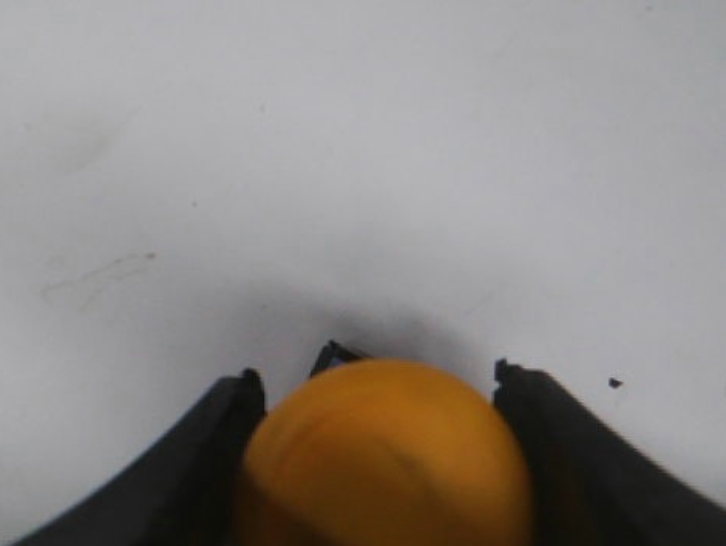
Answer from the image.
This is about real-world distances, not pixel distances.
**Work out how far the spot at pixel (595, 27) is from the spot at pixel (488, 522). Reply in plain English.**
Going straight from the spot at pixel (595, 27) to the spot at pixel (488, 522) covers 12.7 centimeters.

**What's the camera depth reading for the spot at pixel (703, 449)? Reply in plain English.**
Seen from the camera, the spot at pixel (703, 449) lies at a depth of 17.4 centimeters.

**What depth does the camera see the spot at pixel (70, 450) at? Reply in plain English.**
The distance from the camera to the spot at pixel (70, 450) comes out to 16.3 centimeters.

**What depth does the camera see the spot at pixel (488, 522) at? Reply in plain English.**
Along the camera's viewing axis, the spot at pixel (488, 522) is 9.6 centimeters out.

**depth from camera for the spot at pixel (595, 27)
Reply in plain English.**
In camera coordinates, the spot at pixel (595, 27) has a depth of 17.7 centimeters.

